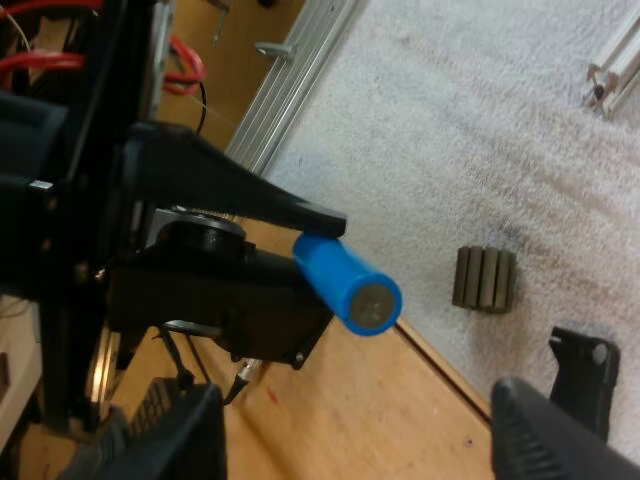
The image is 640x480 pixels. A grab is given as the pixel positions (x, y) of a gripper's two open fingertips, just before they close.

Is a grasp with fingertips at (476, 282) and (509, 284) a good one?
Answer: No

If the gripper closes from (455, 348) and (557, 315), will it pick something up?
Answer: No

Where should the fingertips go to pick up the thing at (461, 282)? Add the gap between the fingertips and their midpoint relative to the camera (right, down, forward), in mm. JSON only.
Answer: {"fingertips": [[446, 300], [543, 264]], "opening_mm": 79, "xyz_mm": [116, 24, 433]}

